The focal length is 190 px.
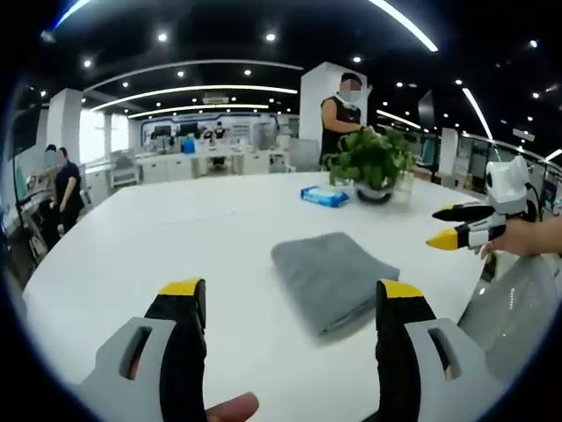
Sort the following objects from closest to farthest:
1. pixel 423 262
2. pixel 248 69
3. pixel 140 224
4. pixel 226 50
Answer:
pixel 423 262
pixel 140 224
pixel 226 50
pixel 248 69

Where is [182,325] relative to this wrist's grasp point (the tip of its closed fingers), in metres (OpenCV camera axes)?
(-0.043, 0.001, -0.067)

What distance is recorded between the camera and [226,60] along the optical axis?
289.2 cm

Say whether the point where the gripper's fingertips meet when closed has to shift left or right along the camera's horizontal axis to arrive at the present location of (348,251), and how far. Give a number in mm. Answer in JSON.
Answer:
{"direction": "right", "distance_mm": 117}

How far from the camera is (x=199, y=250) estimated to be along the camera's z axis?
380mm

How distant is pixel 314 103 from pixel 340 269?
144.81 inches

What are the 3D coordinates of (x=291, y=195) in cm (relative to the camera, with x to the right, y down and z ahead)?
(1.6, -4.2, 81.1)

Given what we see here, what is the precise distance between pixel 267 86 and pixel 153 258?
17.580 ft

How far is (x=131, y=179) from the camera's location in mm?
1924

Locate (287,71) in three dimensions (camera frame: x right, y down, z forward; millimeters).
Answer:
(-20, -3231, 3685)

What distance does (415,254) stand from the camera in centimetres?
37.3

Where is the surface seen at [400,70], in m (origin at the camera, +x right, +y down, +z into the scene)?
(2.407, -2.873, 2.654)

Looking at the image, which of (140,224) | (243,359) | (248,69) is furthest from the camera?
(248,69)

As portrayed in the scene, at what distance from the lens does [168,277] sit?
0.914 feet

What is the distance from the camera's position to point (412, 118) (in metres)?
4.337

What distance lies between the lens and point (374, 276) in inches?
10.72

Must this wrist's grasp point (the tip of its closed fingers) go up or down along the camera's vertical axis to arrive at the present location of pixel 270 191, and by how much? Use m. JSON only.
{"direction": "up", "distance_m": 0.115}

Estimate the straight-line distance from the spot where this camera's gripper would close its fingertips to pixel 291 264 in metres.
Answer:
0.183

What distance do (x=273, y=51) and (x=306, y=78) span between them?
0.960 m

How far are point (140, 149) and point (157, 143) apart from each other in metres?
1.153

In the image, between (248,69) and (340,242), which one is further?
(248,69)

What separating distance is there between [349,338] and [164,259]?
1.246 ft

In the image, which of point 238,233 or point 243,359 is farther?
point 238,233

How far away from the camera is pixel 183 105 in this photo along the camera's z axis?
14.696 feet

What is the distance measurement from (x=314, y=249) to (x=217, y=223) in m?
0.309

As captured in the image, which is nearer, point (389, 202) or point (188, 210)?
point (188, 210)

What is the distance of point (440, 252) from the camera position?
0.366m
